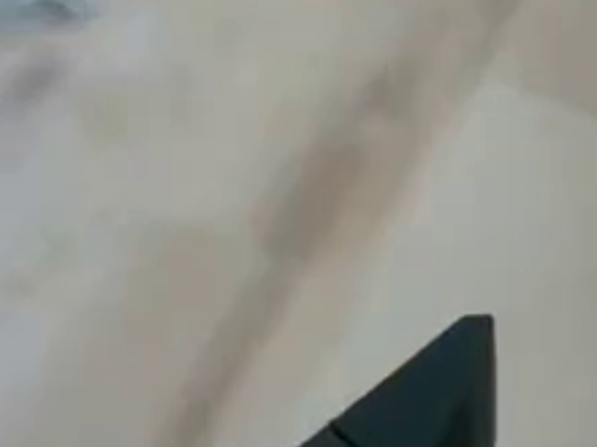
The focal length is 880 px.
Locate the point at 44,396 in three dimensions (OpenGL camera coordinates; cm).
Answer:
(-4.0, -2.9, -16.2)

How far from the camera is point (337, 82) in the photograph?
7.94 inches

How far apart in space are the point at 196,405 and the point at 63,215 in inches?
1.92

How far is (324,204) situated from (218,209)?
2.0cm

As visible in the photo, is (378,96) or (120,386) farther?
(378,96)

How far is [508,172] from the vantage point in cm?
18.5

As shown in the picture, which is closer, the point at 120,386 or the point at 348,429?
the point at 348,429

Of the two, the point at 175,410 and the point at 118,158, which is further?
the point at 118,158

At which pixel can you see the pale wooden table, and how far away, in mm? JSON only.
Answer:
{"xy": [58, 247], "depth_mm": 179}

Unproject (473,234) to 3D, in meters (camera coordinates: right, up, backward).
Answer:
(0.035, -0.002, -0.176)

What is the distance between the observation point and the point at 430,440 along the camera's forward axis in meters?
0.072

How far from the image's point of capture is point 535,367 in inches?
6.23

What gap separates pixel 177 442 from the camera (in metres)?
0.155

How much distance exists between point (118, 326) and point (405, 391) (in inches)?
3.72

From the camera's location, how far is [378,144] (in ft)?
0.625

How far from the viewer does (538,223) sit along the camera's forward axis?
0.176 metres

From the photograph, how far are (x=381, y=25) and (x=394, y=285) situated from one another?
2.87 inches

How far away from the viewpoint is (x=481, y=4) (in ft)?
0.709
